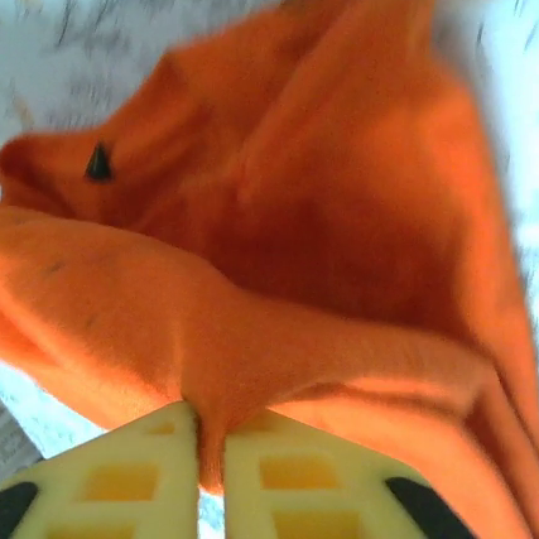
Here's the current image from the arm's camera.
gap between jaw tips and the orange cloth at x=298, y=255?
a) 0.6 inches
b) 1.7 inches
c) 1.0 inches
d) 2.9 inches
d
